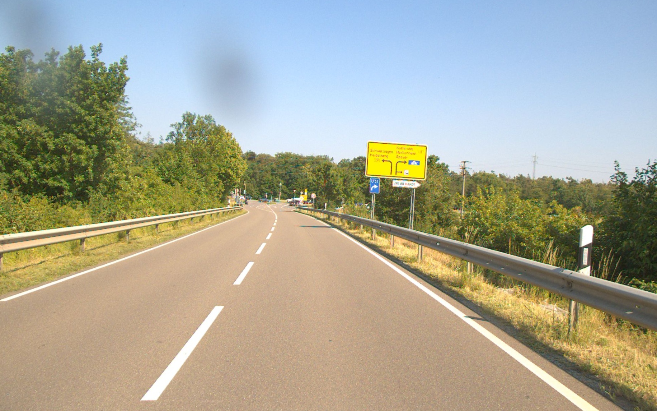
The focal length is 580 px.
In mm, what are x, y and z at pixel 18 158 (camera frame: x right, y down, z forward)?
(-11900, -1710, 22341)

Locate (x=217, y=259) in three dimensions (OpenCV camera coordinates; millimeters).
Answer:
(-2776, 1297, 14570)

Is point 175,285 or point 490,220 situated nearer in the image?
point 175,285

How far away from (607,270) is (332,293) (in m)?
8.95

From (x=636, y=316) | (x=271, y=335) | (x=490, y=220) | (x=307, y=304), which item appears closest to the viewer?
(x=636, y=316)

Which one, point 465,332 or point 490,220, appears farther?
point 490,220

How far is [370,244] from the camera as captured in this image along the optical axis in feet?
65.5

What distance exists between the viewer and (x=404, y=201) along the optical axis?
127 feet

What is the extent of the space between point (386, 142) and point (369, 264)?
1720 cm

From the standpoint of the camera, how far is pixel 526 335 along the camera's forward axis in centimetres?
662

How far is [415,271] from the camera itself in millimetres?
12580

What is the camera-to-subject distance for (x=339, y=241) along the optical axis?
69.3ft

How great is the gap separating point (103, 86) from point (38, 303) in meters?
15.9

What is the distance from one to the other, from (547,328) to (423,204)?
29642mm

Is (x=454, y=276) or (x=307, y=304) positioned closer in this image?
(x=307, y=304)

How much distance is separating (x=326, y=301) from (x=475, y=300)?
7.57 ft

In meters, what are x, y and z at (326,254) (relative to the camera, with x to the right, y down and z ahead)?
(-0.05, 1.30, 16.20)

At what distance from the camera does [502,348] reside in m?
6.07

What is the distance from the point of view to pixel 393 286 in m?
10.2

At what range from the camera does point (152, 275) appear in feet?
38.2

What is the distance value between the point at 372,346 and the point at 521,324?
2.20 meters

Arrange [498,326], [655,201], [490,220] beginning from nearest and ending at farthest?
[498,326], [655,201], [490,220]

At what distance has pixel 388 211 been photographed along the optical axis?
142ft
